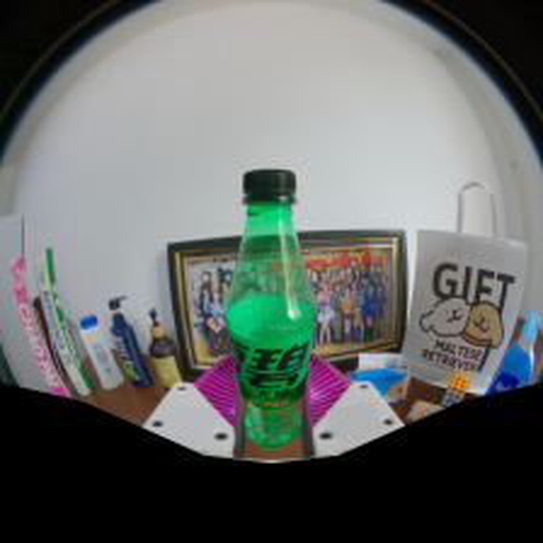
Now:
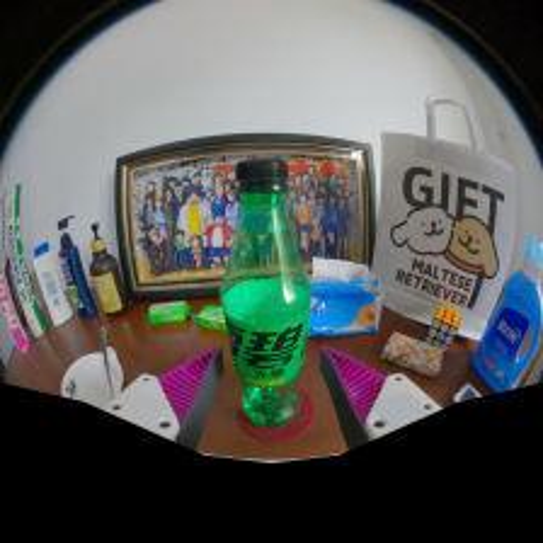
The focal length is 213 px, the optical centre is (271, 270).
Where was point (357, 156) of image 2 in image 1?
[393, 243]
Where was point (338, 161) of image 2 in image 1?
[376, 249]
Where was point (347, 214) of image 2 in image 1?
[383, 299]
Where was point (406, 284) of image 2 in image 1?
[429, 359]
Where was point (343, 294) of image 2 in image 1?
[380, 378]
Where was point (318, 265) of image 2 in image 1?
[363, 359]
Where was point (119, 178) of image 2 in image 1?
[173, 264]
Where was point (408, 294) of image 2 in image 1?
[430, 367]
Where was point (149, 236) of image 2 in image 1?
[207, 323]
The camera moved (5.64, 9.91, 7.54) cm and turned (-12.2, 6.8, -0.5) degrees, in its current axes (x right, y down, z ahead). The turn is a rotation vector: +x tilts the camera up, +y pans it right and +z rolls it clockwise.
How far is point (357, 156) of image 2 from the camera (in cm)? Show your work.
Match in image 1: (393, 243)
Lens distortion: too large to triangulate
Depth by eye ≈ 42.9 cm
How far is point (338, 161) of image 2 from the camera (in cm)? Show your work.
Match in image 1: (376, 249)
Lens distortion: too large to triangulate
Depth by eye ≈ 43.9 cm
